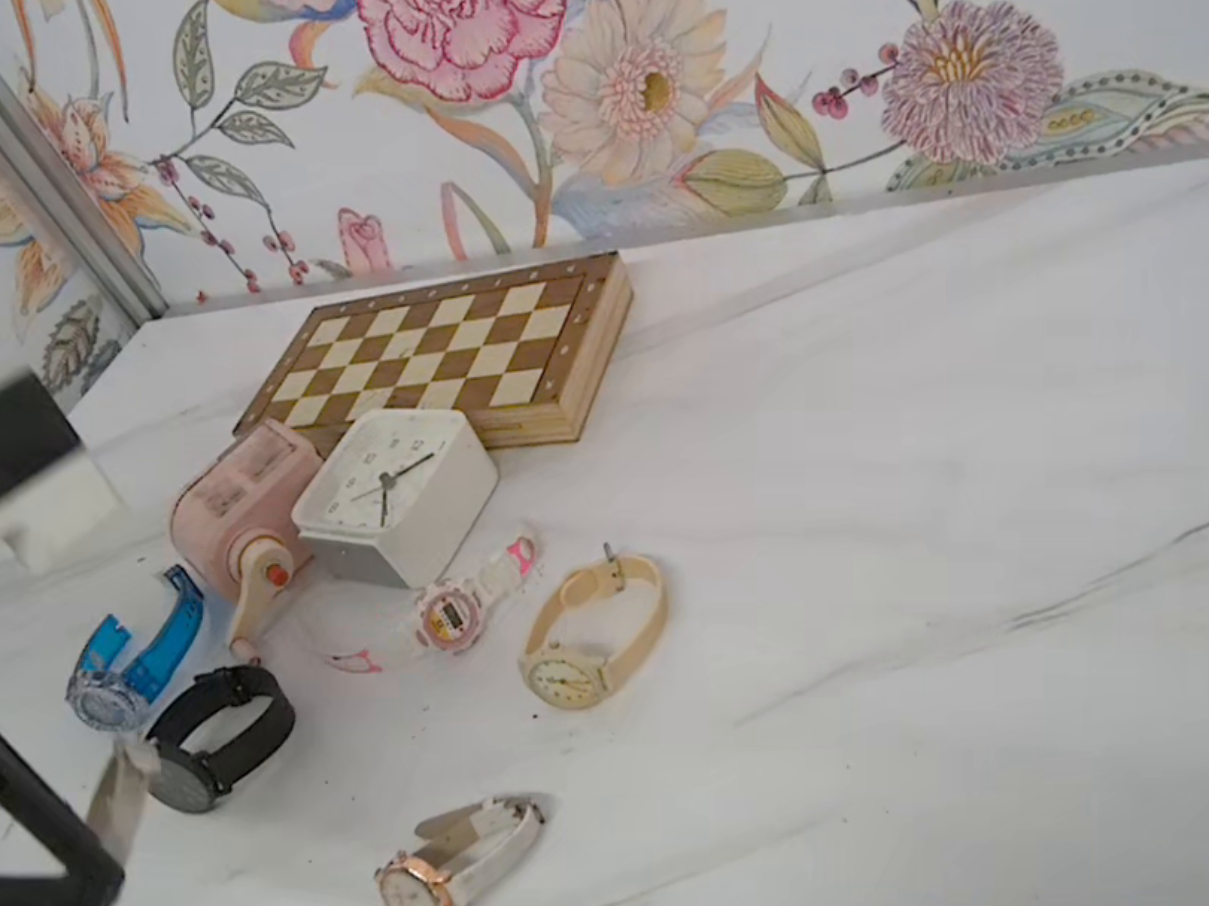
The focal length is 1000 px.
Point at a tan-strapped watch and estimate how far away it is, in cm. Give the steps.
Pixel: (571, 674)
Endpoints: (544, 699), (649, 559)
Apparent span = √((649 - 544)² + (699 - 559)²) = 175 px
Physical span ≈ 7.9 cm
Distance from the camera = focal length · physical span / apparent span = 1000 · 7.9 / 175 = 45.1 cm
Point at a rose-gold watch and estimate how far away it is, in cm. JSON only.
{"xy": [433, 878], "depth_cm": 37.3}
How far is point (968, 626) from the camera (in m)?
0.37
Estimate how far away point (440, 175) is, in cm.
73.1
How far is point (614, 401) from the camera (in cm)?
54.2
